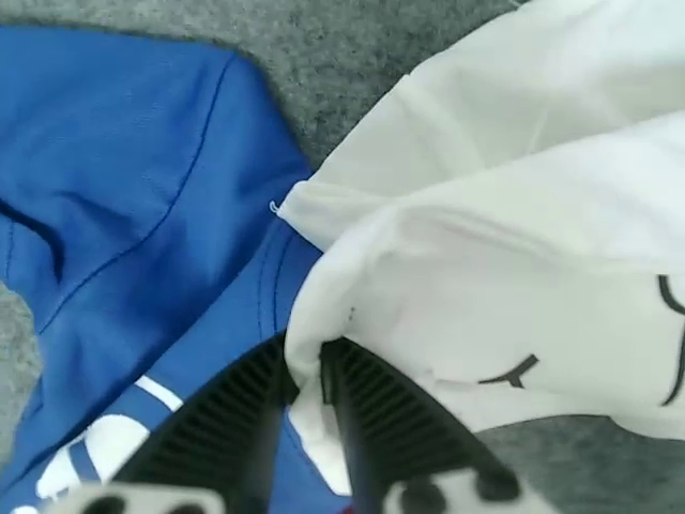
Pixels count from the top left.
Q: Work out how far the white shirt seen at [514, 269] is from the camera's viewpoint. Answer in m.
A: Along the camera's viewing axis, the white shirt seen at [514, 269] is 0.15 metres out.
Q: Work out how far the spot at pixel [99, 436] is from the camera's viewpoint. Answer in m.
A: Along the camera's viewing axis, the spot at pixel [99, 436] is 0.16 metres out.
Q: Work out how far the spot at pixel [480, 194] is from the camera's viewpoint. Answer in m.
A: Along the camera's viewing axis, the spot at pixel [480, 194] is 0.14 metres out.
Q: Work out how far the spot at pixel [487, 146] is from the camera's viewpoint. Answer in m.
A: Along the camera's viewing axis, the spot at pixel [487, 146] is 0.16 metres out.
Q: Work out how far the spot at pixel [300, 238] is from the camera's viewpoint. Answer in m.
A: Along the camera's viewing axis, the spot at pixel [300, 238] is 0.15 metres out.
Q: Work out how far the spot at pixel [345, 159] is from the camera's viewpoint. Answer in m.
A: Along the camera's viewing axis, the spot at pixel [345, 159] is 0.16 metres out.
